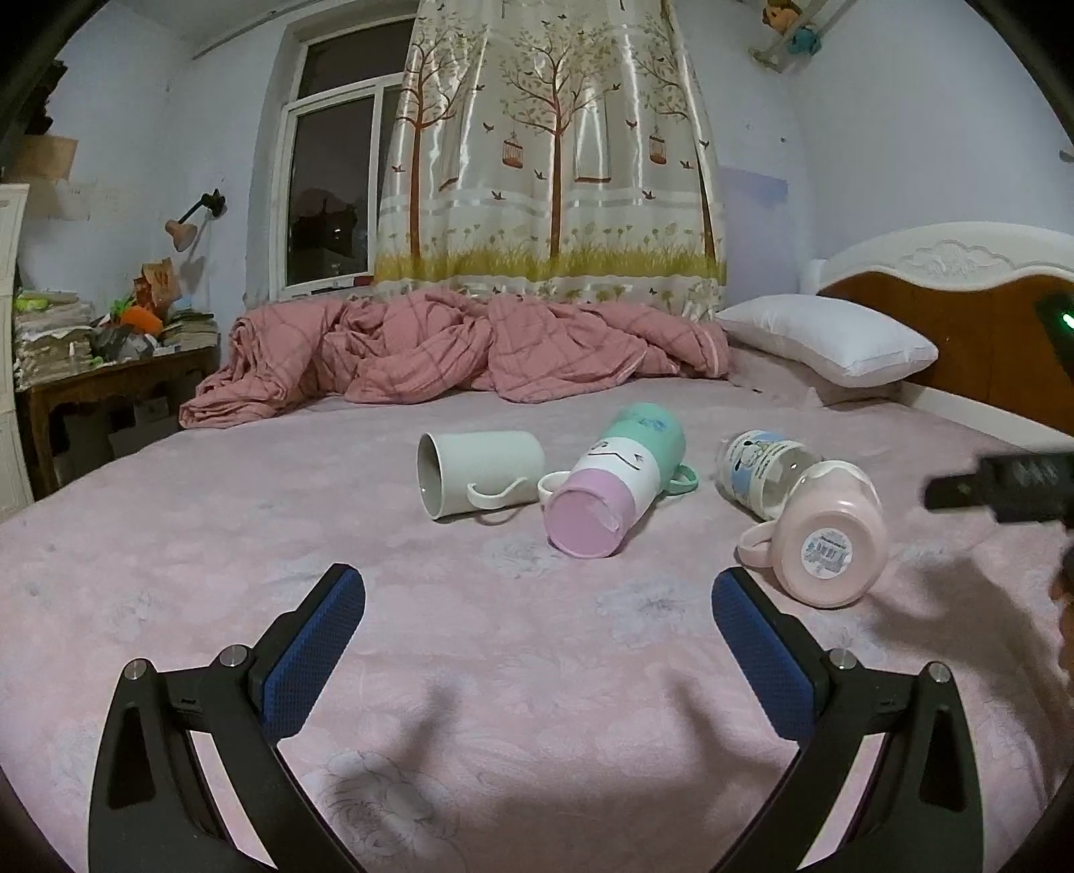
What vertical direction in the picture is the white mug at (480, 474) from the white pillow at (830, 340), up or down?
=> down
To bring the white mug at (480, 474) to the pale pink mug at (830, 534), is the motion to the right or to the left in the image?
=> right
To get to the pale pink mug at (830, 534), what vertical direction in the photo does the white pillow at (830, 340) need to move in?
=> down
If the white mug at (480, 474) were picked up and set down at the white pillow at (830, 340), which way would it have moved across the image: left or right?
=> right
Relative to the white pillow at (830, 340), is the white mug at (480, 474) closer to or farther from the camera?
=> closer
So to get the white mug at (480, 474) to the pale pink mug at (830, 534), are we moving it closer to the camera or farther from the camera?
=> closer
